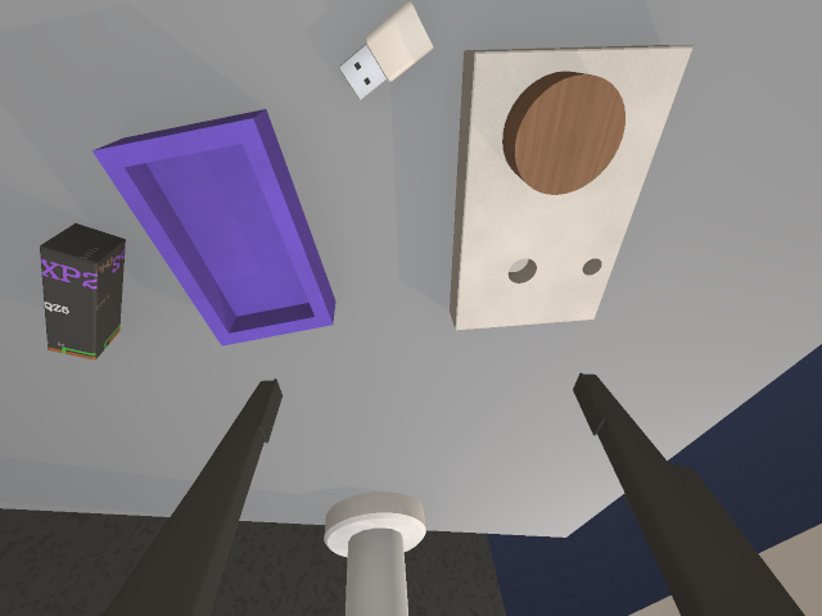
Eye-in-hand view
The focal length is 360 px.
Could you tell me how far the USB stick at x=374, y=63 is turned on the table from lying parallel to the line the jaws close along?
Approx. 33°.
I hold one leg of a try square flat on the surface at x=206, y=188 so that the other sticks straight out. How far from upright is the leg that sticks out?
Approx. 0°.
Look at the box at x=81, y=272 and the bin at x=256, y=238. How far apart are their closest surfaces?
Approx. 0.9 inches.
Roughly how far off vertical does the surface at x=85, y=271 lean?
Approx. 90°.
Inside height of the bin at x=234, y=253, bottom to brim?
Approx. 0.5 inches.
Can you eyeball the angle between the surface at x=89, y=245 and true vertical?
Approx. 0°.
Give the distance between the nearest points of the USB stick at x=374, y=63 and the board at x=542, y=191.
Approx. 0.5 inches.
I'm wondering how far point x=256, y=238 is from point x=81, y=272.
Approx. 2.6 inches.
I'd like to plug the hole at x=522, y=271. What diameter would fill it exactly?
Approx. 0.5 inches.
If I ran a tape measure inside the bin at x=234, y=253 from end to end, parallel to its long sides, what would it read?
Approx. 3.0 inches.
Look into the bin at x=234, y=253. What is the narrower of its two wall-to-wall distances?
Approx. 1.6 inches.
